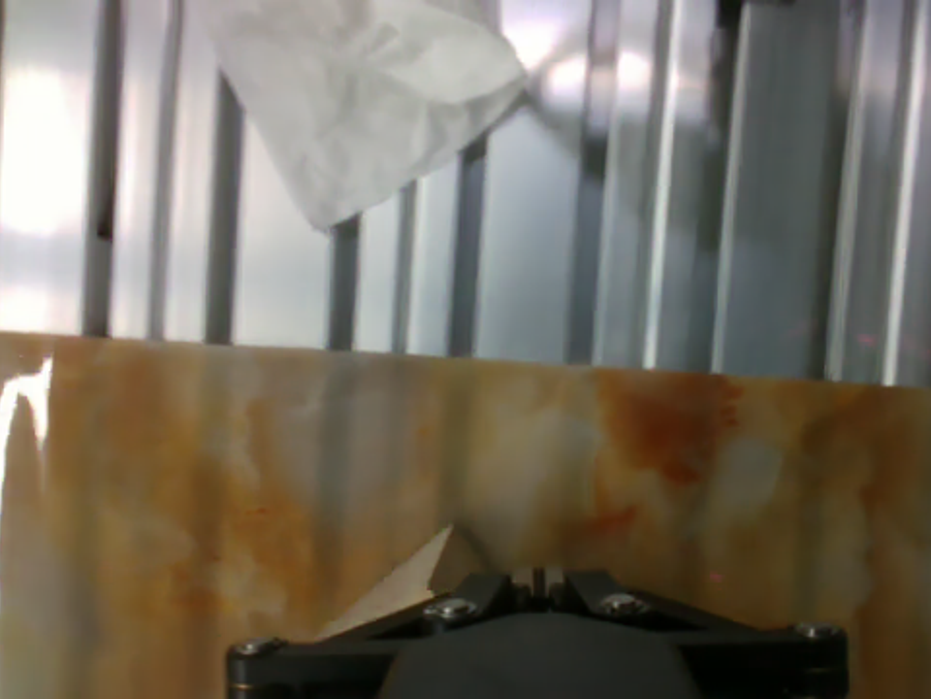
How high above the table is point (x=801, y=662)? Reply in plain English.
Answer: Its height is 0.175 m.
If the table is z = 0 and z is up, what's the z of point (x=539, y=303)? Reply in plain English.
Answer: It's 0.000 m up.
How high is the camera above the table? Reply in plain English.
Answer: The camera is at 0.290 m.
